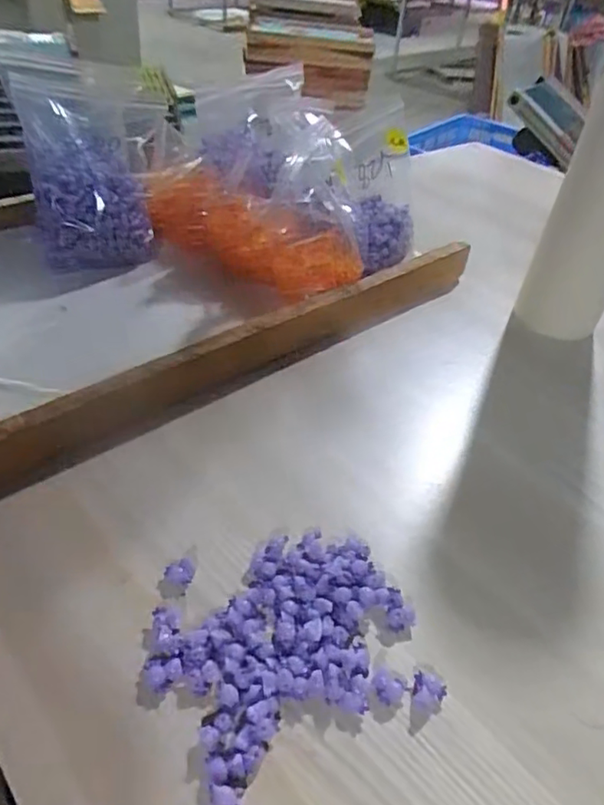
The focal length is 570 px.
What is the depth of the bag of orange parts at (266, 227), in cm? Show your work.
Opposite edges: (150, 171), (363, 274)
Actual size ~ 28.3 cm
Size in pixels = sqrt((363 - 150)**2 + (274 - 171)**2) = 237 px
Distance = focal length * actual size / size in pixels = 570 * 28.3 / 237 = 68.1 cm
